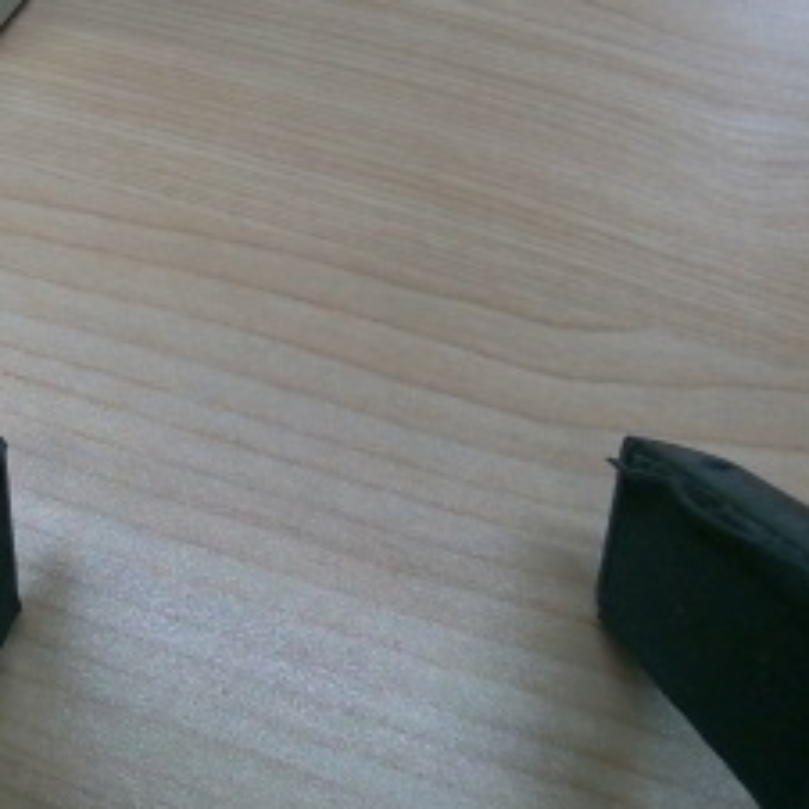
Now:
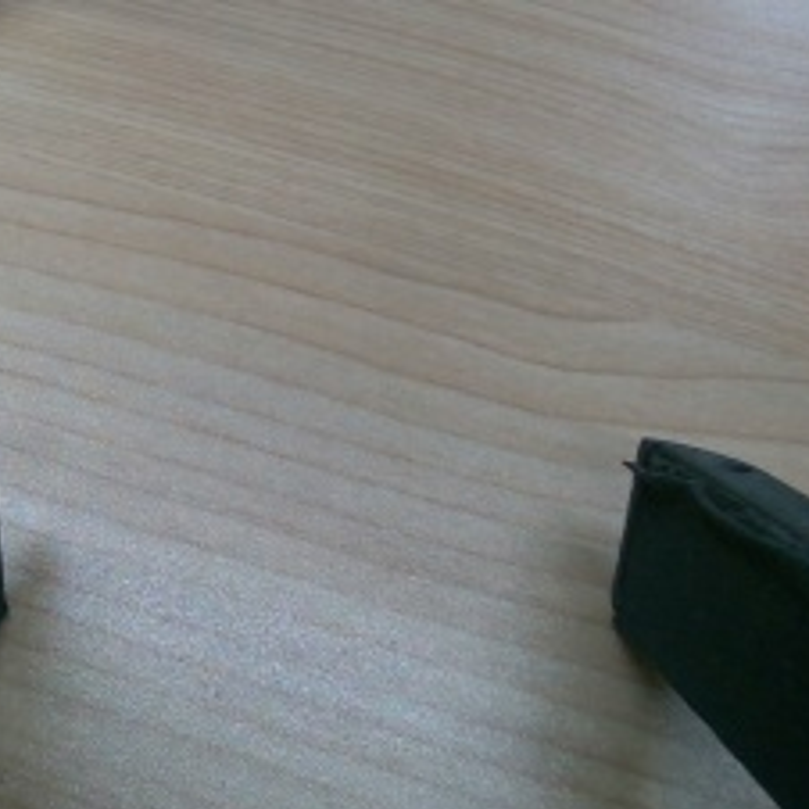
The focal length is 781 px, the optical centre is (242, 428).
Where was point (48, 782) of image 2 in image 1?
[59, 775]
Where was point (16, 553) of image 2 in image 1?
[30, 553]
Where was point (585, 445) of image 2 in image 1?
[587, 452]
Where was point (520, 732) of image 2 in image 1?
[522, 730]
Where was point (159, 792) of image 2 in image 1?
[167, 787]
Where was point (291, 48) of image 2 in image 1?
[301, 66]
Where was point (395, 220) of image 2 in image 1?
[401, 232]
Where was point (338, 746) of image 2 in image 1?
[342, 743]
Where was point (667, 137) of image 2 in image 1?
[669, 152]
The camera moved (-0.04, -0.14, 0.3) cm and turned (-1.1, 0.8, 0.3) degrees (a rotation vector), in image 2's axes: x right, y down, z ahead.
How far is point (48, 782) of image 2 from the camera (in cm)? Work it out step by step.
Match in image 1: (59, 775)
Lens distortion: small
Corrected for the turn = (59, 775) rotated by (1.1, -0.8, -0.3) degrees = (51, 759)
Parallax in y = 759 - 782 = -23 px
Pixels from centre = 759 - 428 = 331 px
Depth = (focal length × move down - pixels from centre × move ahead) / parallax = (781 × (-0.14) - 331 × 0.3) / (-23) = (-109.34 - 99.3) / (-23) = -208.64 / (-23) = 9.1 cm
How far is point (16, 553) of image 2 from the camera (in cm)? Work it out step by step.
Match in image 1: (30, 553)
Lens distortion: small
Corrected for the turn = (30, 553) rotated by (1.1, -0.8, -0.3) degrees = (20, 539)
Parallax in y = 539 - 553 = -14 px
Pixels from centre = 539 - 428 = 111 px
Depth = (focal length × move down - pixels from centre × move ahead) / parallax = (781 × (-0.14) - 111 × 0.3) / (-14) = (-109.34 - 33.3) / (-14) = -142.64 / (-14) = 10.2 cm
